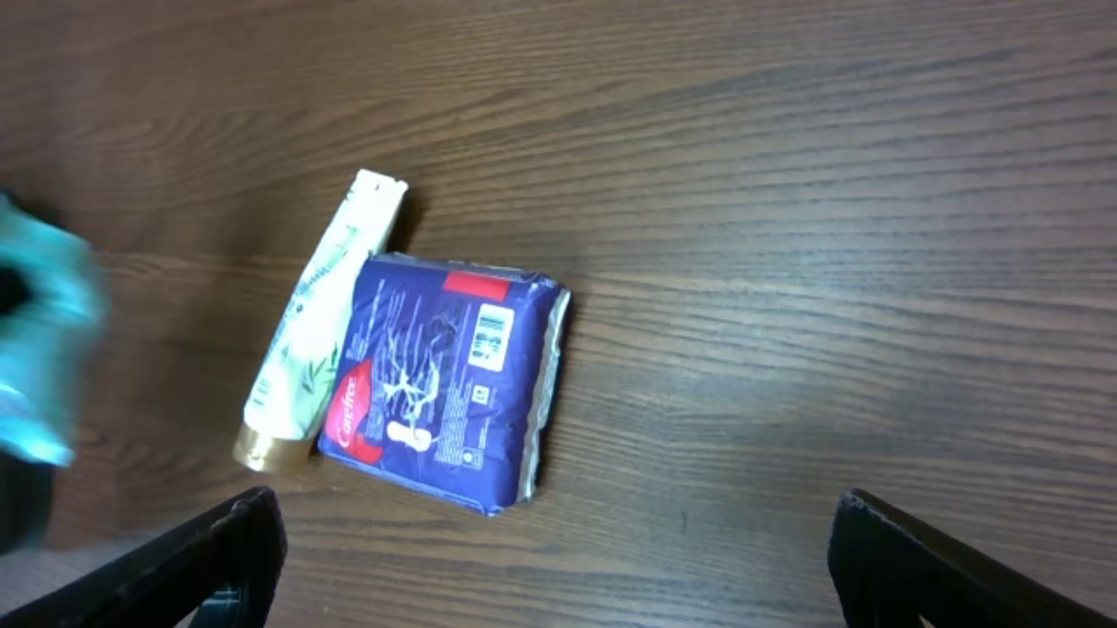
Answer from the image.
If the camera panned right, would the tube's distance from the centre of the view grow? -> yes
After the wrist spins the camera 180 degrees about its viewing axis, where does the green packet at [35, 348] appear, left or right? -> right
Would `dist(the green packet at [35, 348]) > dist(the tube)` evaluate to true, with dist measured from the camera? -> no
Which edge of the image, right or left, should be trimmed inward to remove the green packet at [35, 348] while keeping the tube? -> left
